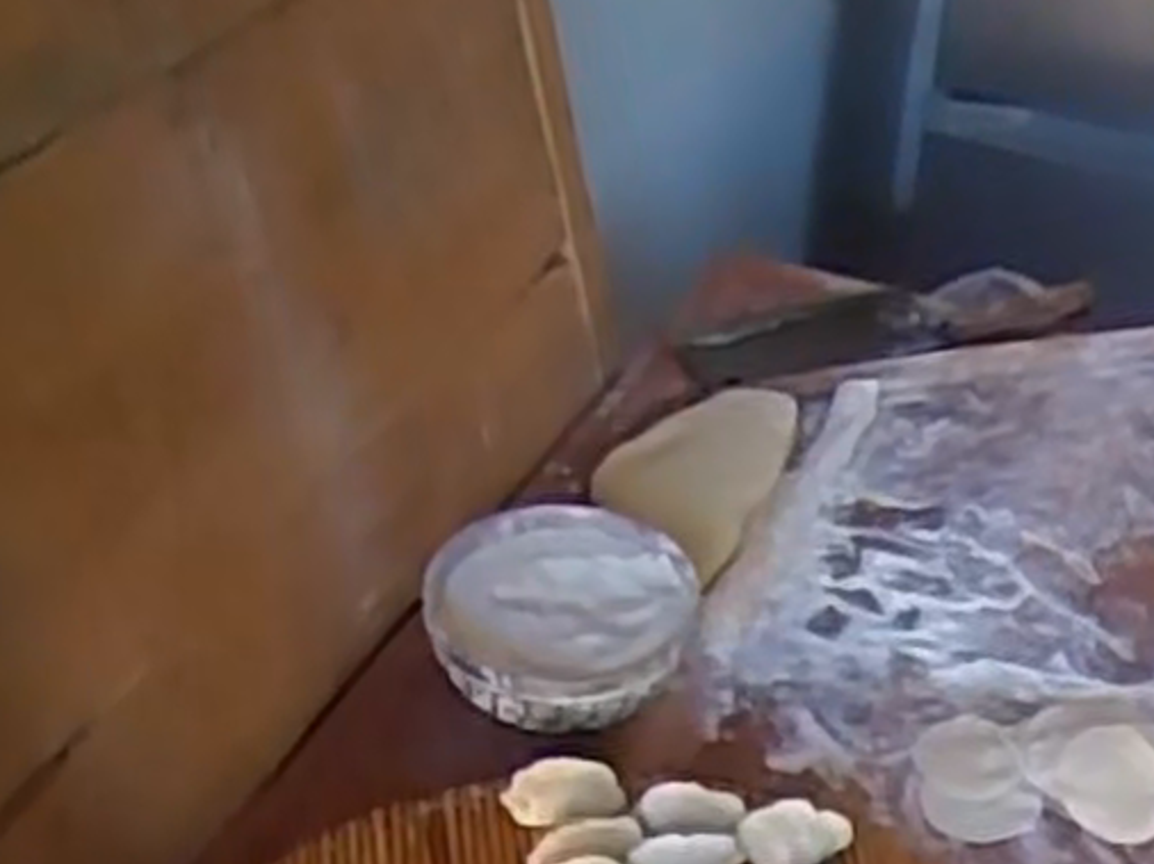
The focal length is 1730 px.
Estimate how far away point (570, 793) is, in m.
0.854
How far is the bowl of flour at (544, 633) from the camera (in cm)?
94.7
